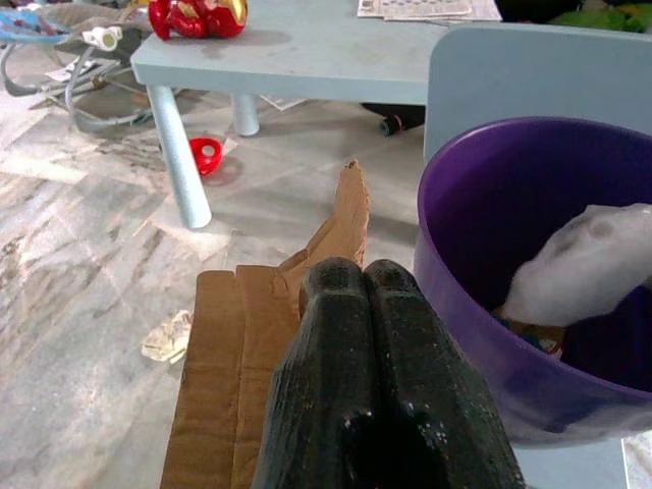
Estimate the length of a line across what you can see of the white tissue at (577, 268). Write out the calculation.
Physical size ≈ 9.1 cm
Edges: (577, 217), (577, 321)
Size in pixels = 321 − 217 = 104 px
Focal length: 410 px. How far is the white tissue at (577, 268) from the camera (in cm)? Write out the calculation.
Depth = focal length × physical size / size in pixels = 410 × 9.1 / 104 = 35.9 cm
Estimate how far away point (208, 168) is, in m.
1.247
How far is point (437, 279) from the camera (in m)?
0.302
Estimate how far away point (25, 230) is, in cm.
113.2
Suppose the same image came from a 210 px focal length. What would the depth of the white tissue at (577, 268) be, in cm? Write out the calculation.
Depth = focal length × physical size / size in pixels = 210 × 9.1 / 104 = 18.4 cm
